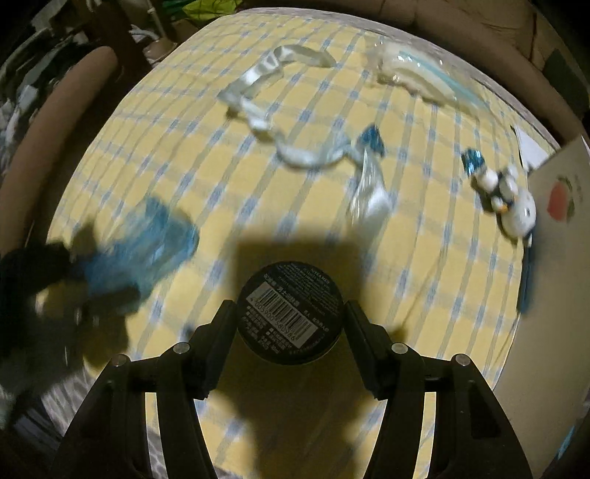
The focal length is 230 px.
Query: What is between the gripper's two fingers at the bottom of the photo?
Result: A round black object with a barcode label
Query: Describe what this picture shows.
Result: A black two-fingered gripper is at a round black object with a barcode, above a yellow and blue checked cloth with a pale ribbon, clear and blue plastic, a small figurine and a box at the right edge.
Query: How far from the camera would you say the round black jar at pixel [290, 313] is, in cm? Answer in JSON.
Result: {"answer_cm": 10.0}
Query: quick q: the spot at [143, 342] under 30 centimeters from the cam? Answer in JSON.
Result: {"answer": true}
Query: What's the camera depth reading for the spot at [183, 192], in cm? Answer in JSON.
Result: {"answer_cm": 15.3}
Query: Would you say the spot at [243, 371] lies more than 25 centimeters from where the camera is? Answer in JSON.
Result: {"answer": false}
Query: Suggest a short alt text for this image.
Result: Robot gripper over a cluttered checked tablecloth
